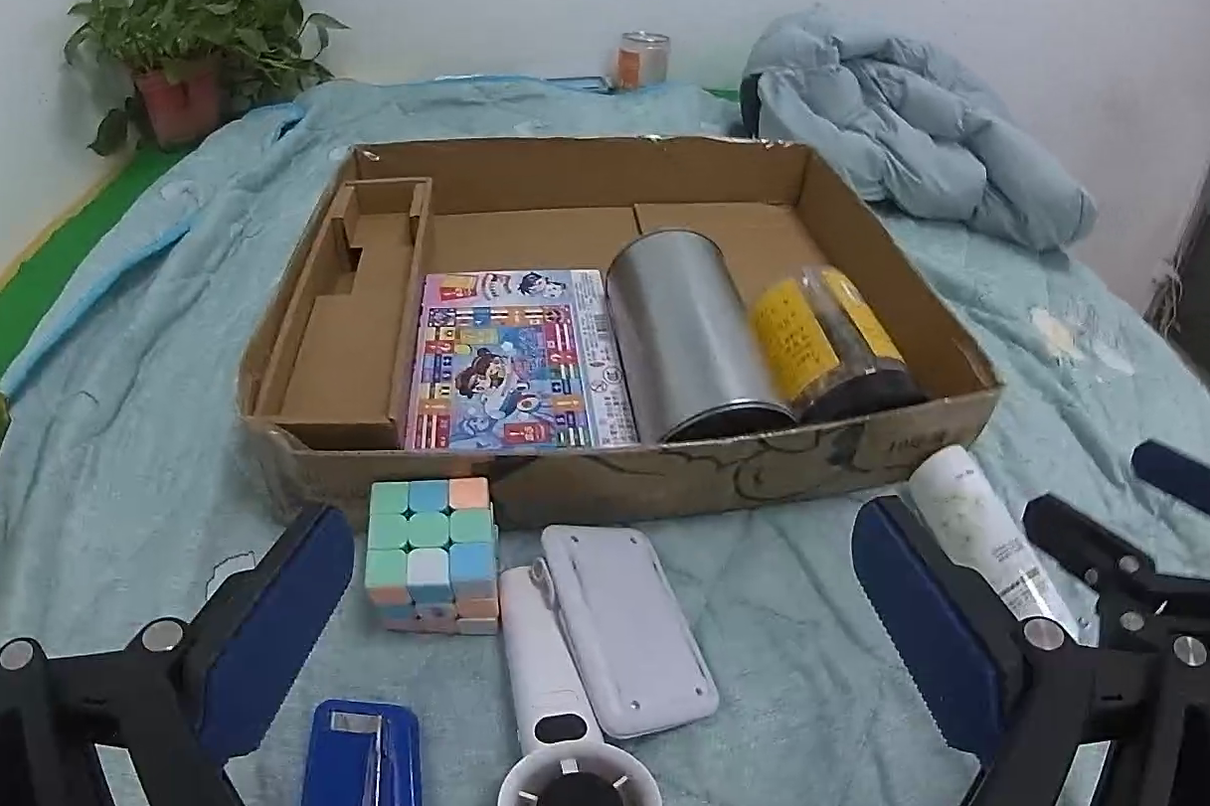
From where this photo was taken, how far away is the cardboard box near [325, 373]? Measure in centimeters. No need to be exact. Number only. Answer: 34
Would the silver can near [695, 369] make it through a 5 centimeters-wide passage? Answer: No
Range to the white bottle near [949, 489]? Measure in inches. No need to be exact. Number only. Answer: 12
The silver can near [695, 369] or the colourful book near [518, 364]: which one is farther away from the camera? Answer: colourful book
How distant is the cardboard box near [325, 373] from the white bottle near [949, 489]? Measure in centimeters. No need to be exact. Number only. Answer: 37
